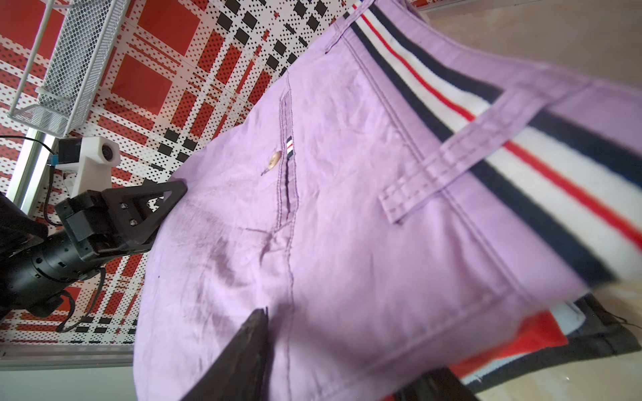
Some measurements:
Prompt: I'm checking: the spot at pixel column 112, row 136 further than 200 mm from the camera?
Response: Yes.

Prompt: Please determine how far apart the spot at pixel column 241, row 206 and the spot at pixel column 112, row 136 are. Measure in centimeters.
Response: 43.7

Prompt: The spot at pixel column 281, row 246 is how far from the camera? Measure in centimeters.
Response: 11.6

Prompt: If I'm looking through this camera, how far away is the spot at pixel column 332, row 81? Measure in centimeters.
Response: 14.4

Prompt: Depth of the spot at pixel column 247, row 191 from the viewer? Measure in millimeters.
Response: 179

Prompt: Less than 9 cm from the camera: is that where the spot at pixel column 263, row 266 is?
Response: No.

